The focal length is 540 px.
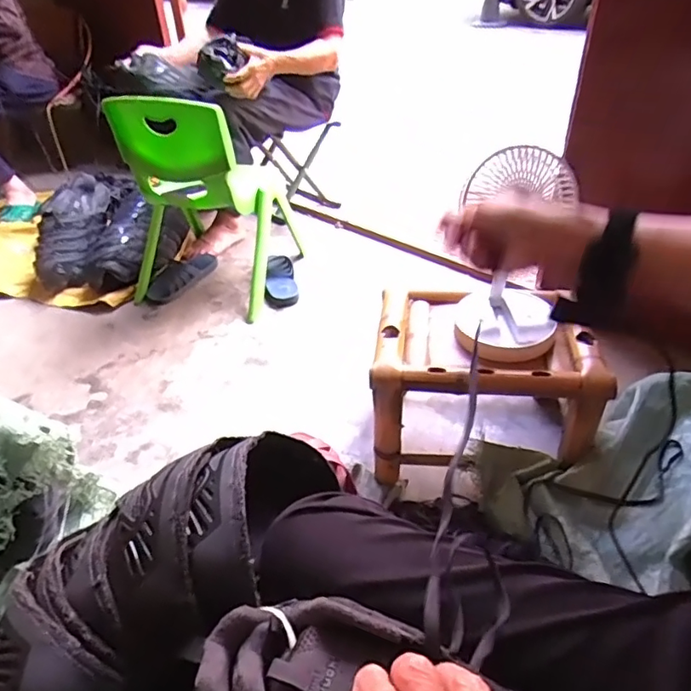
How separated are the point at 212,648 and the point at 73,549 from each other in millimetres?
172

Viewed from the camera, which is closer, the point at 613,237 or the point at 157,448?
the point at 613,237

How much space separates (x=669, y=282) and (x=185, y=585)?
1.360 ft

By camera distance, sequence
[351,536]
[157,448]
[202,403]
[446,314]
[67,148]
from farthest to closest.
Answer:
[67,148] > [202,403] > [157,448] > [446,314] > [351,536]

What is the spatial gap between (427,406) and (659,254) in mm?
745

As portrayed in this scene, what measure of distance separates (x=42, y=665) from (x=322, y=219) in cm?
159.9

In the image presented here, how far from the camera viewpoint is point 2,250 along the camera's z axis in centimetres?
175.1

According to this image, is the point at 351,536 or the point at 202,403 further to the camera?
the point at 202,403

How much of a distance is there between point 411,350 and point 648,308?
494 mm

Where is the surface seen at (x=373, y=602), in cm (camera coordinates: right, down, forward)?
(1.9, 17.2, 36.4)

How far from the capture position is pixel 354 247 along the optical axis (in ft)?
5.824

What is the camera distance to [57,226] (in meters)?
1.574

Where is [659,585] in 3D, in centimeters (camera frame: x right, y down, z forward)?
(40.1, 30.6, 69.5)

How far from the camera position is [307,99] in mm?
1659

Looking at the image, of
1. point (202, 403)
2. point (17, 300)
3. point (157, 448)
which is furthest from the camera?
point (17, 300)

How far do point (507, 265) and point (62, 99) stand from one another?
7.071 feet

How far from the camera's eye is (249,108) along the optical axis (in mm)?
1539

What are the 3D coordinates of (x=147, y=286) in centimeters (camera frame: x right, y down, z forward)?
(-55.7, -16.7, 153.3)

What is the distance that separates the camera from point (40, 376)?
4.253ft

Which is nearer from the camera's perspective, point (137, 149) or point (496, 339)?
point (496, 339)

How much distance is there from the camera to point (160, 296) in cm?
151.1

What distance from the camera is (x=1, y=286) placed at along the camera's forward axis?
1.628 metres

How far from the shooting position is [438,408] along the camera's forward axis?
111.9cm
